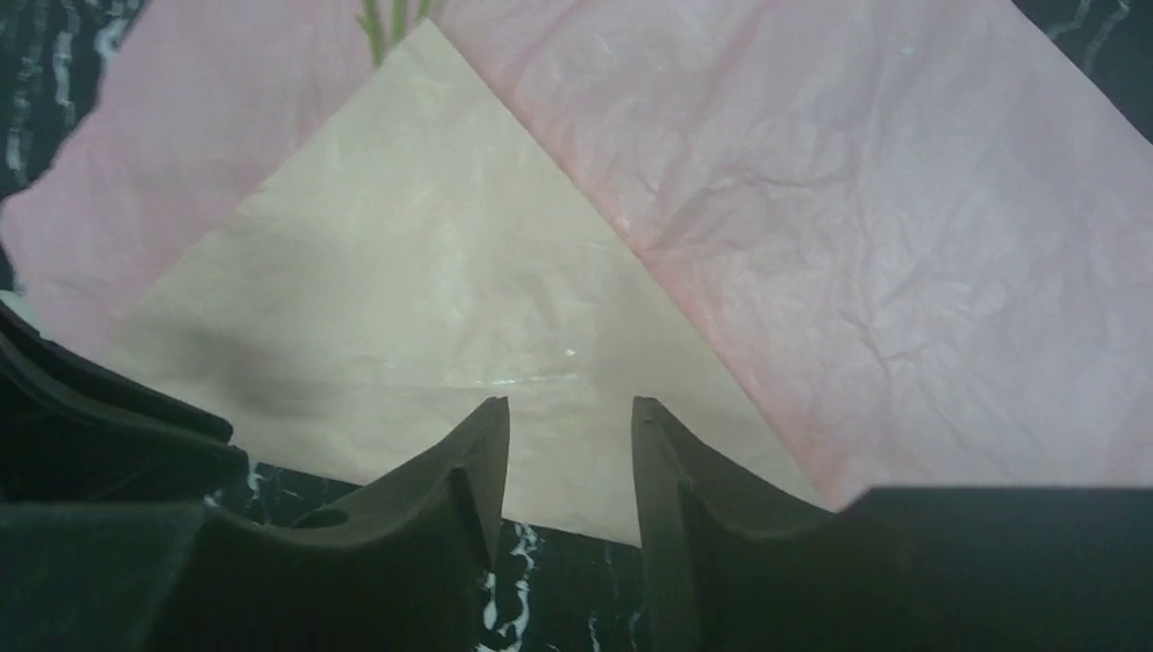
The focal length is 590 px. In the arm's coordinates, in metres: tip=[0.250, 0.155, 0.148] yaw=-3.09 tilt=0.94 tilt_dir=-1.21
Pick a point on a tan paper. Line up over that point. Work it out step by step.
Tan paper: pixel (418, 281)
Where the gripper would land: (679, 373)
Offset right in the image ≈ -0.129 m
Offset up in the image ≈ 0.046 m
Image right, in the arm's axes = (cos(yaw), sin(yaw)) = (cos(-3.09), sin(-3.09)) = (-0.999, -0.052)
Image up, in the arm's axes = (-sin(yaw), cos(yaw)) = (0.052, -0.999)
Move = offset right × image right + offset up × image up = -0.129 × (-0.999, -0.052) + 0.046 × (0.052, -0.999) = (0.131, -0.039) m
Target = tip + move = (0.250, 0.155) + (0.131, -0.039) = (0.381, 0.116) m
Length of the move = √(0.131² + (-0.039)²) = 0.137 m
Lined up already (within 0.02 m)? 0.137 ≥ 0.02, so no
